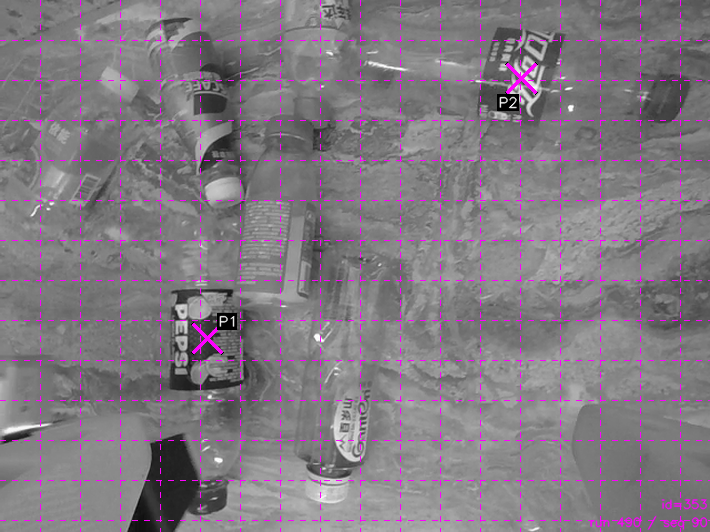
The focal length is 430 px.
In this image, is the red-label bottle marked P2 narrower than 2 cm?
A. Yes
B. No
B.
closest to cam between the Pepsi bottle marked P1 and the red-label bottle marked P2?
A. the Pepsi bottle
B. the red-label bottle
B.
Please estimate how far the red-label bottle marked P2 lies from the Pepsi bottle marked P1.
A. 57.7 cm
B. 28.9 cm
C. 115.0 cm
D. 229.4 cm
B.
